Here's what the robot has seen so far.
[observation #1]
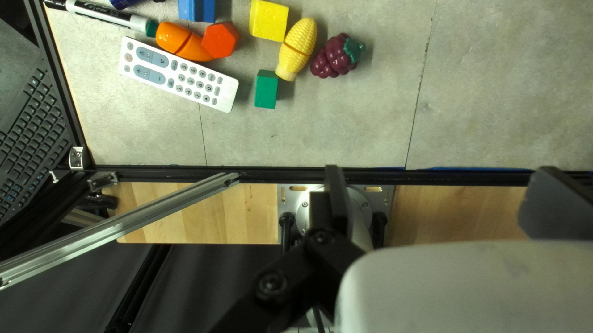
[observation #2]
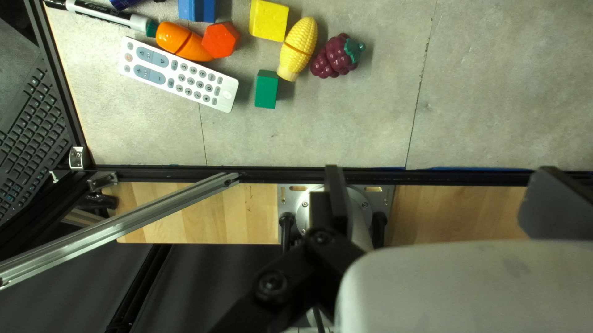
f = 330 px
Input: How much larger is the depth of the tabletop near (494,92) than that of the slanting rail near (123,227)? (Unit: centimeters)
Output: By about 7.1 cm.
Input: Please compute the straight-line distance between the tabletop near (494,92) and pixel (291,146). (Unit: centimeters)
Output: Roughly 29.2 cm in a straight line.
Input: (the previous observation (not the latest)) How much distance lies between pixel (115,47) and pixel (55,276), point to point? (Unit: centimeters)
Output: Roughly 95.2 cm in a straight line.
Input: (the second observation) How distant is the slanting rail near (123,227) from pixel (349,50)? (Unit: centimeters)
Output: Estimated: 33.4 cm.
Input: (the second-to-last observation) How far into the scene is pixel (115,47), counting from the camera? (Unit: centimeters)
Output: Pixel (115,47) sits about 42.7 cm away.
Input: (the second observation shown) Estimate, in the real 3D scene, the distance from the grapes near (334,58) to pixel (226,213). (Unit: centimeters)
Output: roughly 30.9 cm
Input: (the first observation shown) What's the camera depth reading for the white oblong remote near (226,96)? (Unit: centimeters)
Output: Approximately 43.4 cm.
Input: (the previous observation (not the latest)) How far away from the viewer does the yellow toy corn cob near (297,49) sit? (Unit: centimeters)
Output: 39.2 cm or so.
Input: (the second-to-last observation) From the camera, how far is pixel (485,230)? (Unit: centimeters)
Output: Maybe 57.4 cm.
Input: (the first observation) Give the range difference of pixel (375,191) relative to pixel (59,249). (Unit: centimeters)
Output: 19.9 cm behind.
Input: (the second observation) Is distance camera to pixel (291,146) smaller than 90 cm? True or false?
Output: True
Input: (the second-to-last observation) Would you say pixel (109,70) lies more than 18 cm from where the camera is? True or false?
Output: True
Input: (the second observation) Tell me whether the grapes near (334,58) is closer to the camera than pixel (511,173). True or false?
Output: True
